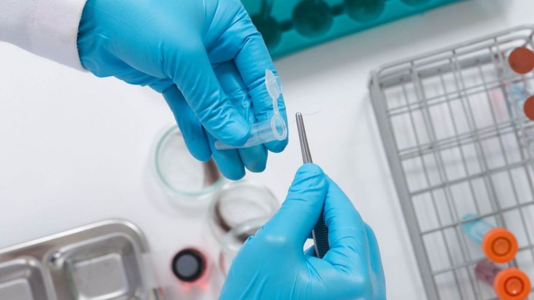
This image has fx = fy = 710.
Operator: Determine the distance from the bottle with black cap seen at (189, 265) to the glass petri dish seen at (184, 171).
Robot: The distance is about 2.6 inches.
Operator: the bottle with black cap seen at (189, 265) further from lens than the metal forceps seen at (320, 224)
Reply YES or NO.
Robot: YES
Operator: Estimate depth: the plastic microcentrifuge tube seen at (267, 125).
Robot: Close to 15.0 inches.
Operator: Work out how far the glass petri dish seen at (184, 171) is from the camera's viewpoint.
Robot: The glass petri dish seen at (184, 171) sits about 19.6 inches away.
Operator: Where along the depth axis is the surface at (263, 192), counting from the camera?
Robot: Its depth is about 19.5 inches.
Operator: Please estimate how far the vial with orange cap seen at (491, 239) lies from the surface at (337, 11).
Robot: approx 7.1 inches
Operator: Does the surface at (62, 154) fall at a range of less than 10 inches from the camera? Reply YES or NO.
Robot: NO
